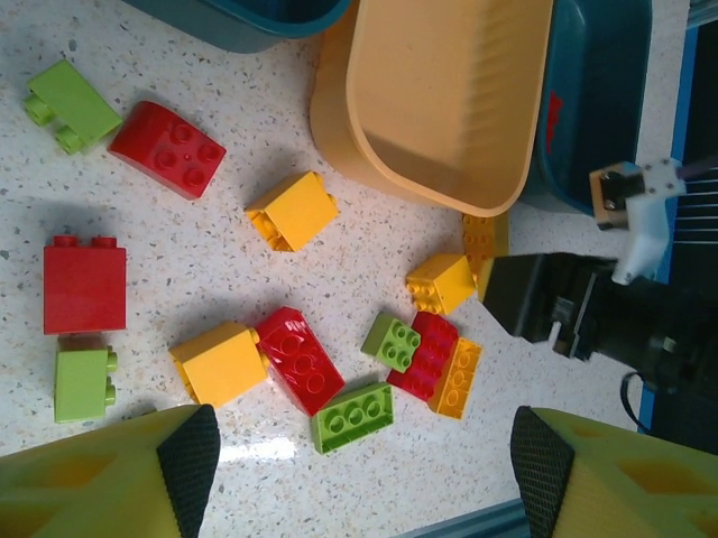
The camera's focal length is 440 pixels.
Q: What's the z-distance of the small green brick @ (393, 342) from the camera in centimetres? Roughly is fine. Number only.
A: 31
Q: how wide is the small green brick @ (393, 342), more than 2 centimeters? Answer yes or no.
A: Yes
Q: Looking at this photo, is the orange tray or the lime green lego @ (61, 94) farther from where the picture was taken?
A: orange tray
Q: What's the straight distance from the small green brick @ (393, 342) over to the orange tray @ (427, 95) in centimetres? Roughly is fine. Number only.
A: 19
